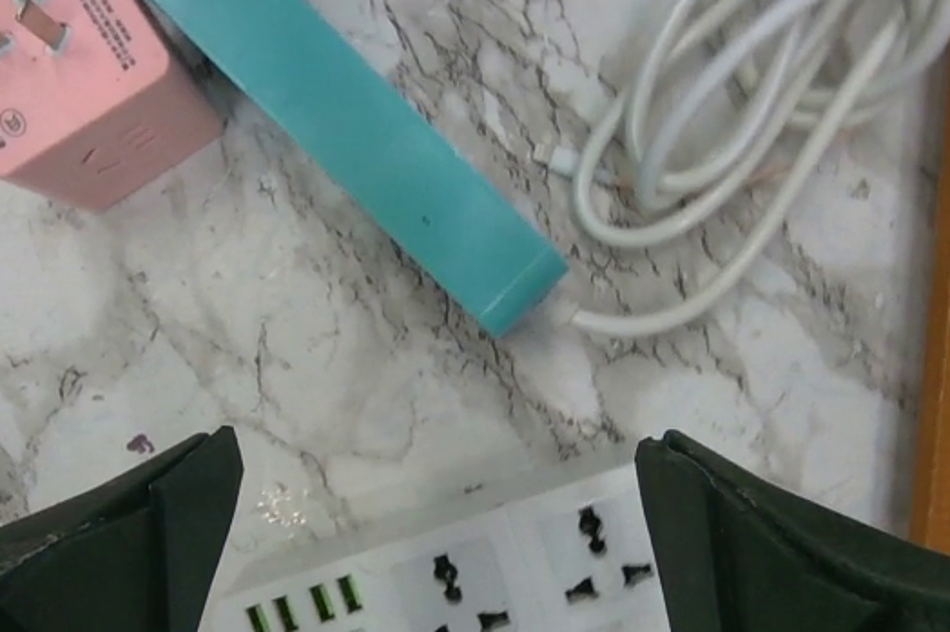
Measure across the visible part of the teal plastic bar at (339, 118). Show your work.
Real size ≈ 2.9 cm
Edges: (308, 151), (380, 77)
Apparent size = √((380 - 308)² + (151 - 77)²) = 103 px
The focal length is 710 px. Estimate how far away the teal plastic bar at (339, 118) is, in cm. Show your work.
Depth = focal length · real size / apparent size = 710 · 2.9 / 103 = 20.0 cm
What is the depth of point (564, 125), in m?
0.253
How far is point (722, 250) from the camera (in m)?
0.256
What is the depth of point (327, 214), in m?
0.253
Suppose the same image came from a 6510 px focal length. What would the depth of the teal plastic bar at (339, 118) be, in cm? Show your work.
Depth = focal length · real size / apparent size = 6510 · 2.9 / 103 = 183.3 cm
